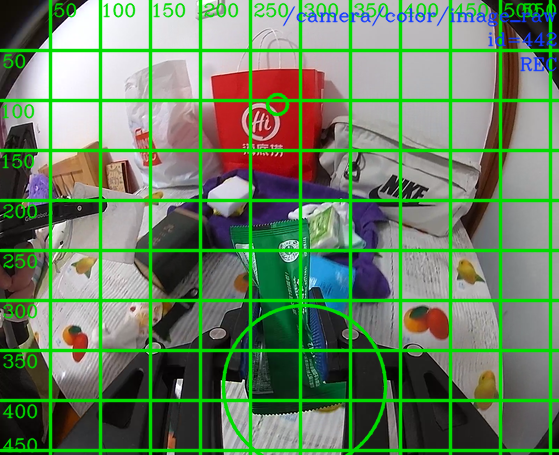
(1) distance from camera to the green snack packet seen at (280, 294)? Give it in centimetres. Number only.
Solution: 11.7
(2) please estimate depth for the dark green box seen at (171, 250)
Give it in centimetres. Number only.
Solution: 26.8
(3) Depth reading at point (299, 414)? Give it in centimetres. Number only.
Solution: 16.9
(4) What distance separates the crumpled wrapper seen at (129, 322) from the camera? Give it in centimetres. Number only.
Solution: 23.6
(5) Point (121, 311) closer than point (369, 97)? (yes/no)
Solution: yes
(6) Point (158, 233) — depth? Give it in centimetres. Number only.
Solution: 28.6
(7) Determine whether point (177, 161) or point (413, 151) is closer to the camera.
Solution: point (413, 151)
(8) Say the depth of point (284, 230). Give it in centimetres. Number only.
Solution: 13.9
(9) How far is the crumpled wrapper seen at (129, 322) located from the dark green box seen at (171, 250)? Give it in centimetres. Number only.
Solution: 13.1
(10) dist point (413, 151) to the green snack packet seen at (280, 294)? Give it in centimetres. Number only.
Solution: 38.8
